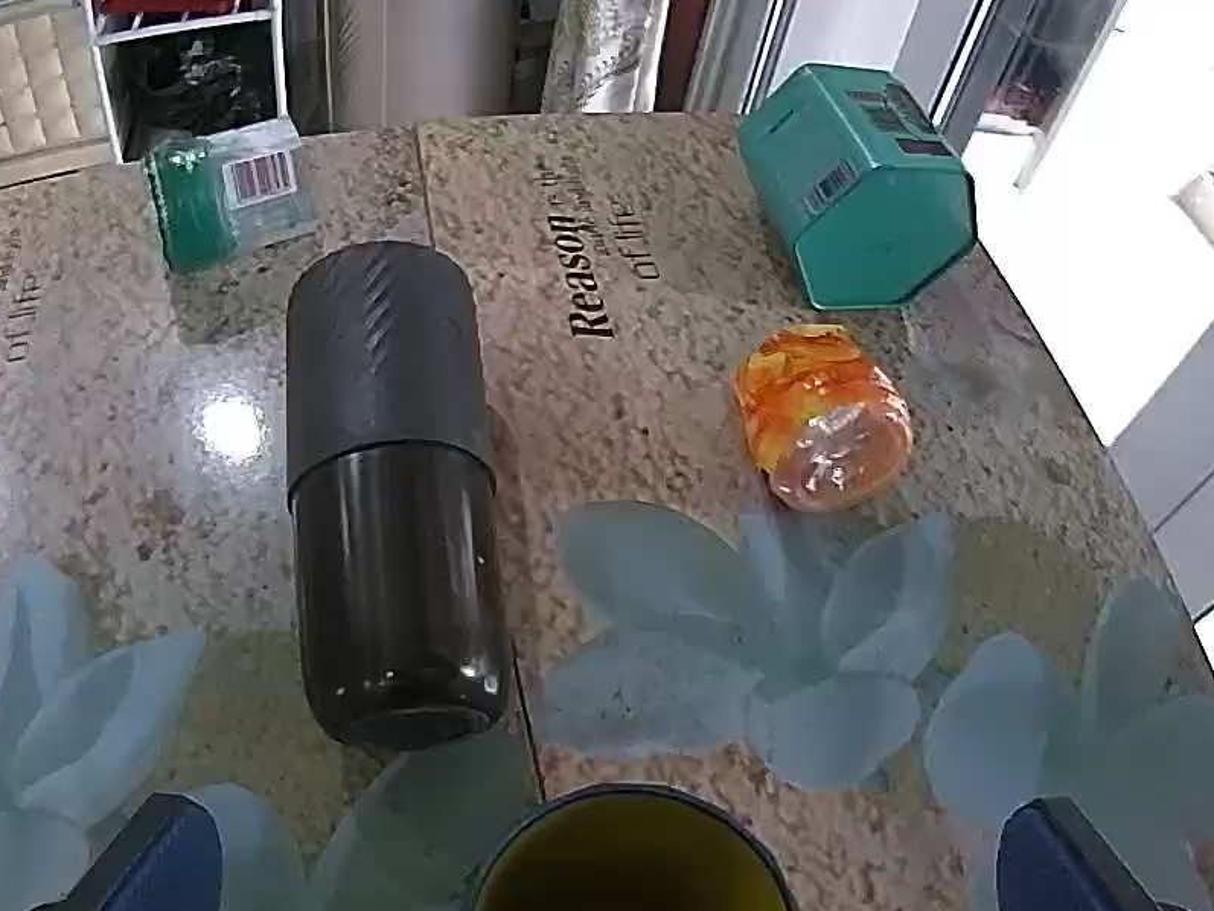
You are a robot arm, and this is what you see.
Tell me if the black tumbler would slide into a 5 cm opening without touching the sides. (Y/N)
N
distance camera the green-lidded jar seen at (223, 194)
38.0 cm
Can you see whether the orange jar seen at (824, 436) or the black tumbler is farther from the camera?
the orange jar
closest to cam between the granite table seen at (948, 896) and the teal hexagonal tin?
the granite table
